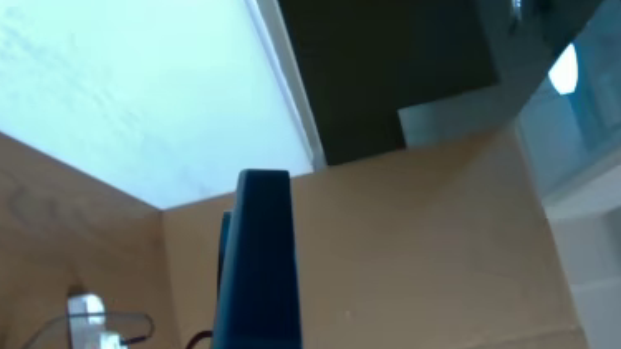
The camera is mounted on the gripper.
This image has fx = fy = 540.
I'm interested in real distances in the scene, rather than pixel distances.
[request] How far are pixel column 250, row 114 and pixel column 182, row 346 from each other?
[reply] Measured in 3D, the distance from pixel column 250, row 114 to pixel column 182, row 346 is 59 cm.
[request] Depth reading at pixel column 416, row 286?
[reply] In this image, the depth of pixel column 416, row 286 is roughly 107 cm.
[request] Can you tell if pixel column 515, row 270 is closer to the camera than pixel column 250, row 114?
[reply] no
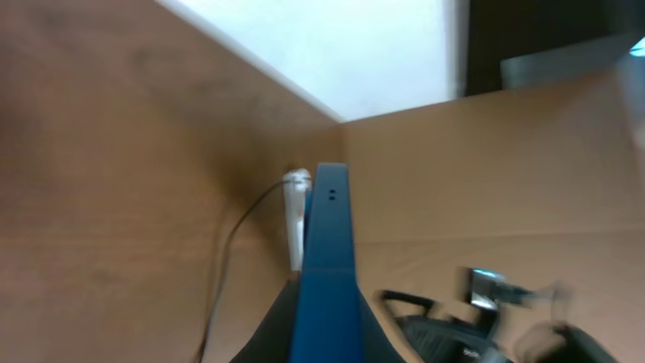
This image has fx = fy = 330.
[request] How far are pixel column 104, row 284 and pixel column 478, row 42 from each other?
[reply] Measured in 3D, the distance from pixel column 104, row 284 to pixel column 478, row 42 is 79 cm.
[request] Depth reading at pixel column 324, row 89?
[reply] In this image, the depth of pixel column 324, row 89 is roughly 80 cm.
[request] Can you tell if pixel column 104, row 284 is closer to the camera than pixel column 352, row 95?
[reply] yes
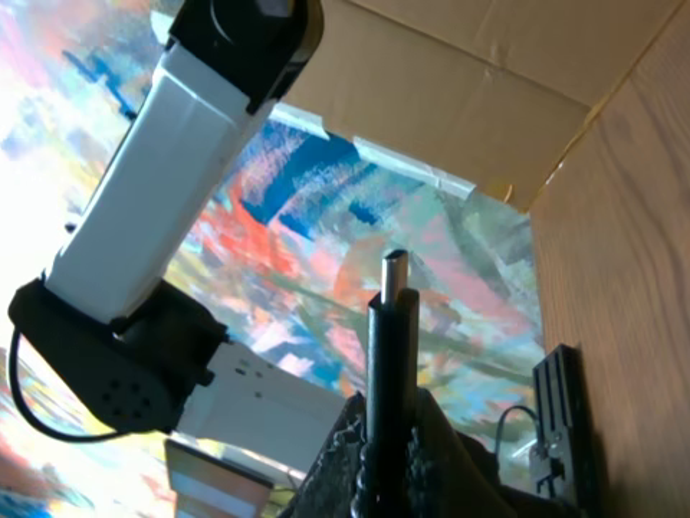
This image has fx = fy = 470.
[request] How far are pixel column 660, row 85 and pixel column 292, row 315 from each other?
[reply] Measured in 3D, the distance from pixel column 660, row 85 to pixel column 292, row 315 is 92 cm.
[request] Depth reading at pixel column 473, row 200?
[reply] In this image, the depth of pixel column 473, row 200 is roughly 88 cm.
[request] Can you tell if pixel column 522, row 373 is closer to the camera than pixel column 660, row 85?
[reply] no
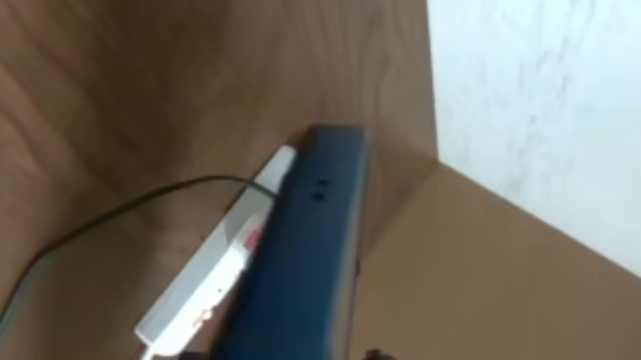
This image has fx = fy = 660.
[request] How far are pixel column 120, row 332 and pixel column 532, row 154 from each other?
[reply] Measured in 3D, the distance from pixel column 120, row 332 to pixel column 532, row 154 is 52 cm.
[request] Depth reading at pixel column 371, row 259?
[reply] In this image, the depth of pixel column 371, row 259 is roughly 97 cm.
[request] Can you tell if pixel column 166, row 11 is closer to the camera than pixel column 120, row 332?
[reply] yes
